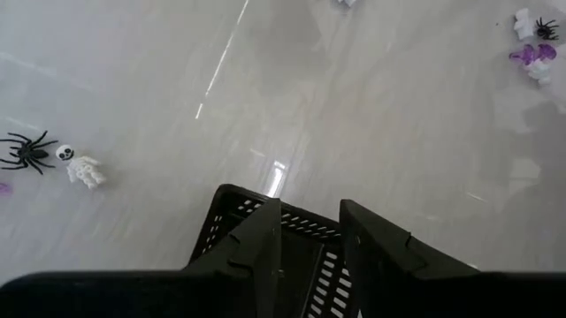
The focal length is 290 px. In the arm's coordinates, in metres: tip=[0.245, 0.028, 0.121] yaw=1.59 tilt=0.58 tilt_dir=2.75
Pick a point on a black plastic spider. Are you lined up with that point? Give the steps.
Black plastic spider: pixel (25, 151)
Where the gripper would land: (259, 212)
Gap right in the image ≈ -0.162 m
Gap up in the image ≈ 0.041 m
Image right, in the arm's axes = (cos(yaw), sin(yaw)) = (cos(1.59), sin(1.59)) = (-0.019, 1.000)
Image up, in the arm's axes = (-sin(yaw), cos(yaw)) = (-1.000, -0.019)
Move = gap right × image right + gap up × image up = -0.162 × (-0.019, 1.000) + 0.041 × (-1.000, -0.019) = (-0.038, -0.163) m
New position = tip + move = (0.245, 0.028) + (-0.038, -0.163) = (0.207, -0.135) m
Distance to move = √((-0.038)² + (-0.163)²) = 0.167 m
Lined up (within 0.02 m)? 0.167 ≥ 0.02, so no
